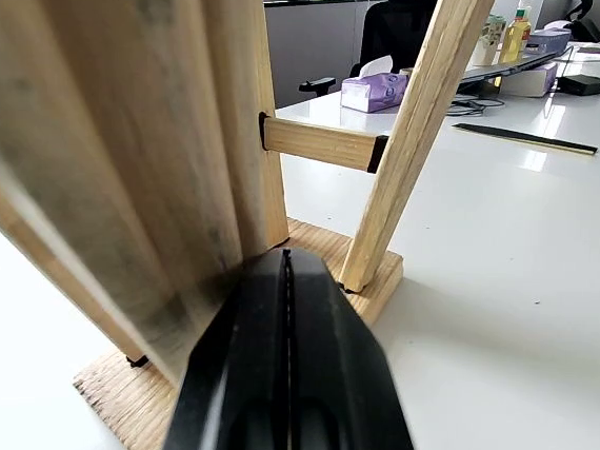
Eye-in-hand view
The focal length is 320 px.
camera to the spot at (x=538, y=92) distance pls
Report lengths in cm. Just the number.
75.5
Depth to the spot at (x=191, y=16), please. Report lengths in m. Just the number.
0.065
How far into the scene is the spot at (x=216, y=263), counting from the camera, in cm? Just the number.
8.3
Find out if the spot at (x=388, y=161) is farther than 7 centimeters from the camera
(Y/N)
Y
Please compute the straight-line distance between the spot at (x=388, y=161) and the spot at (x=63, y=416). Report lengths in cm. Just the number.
25.2
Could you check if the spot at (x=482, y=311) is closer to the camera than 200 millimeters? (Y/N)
N
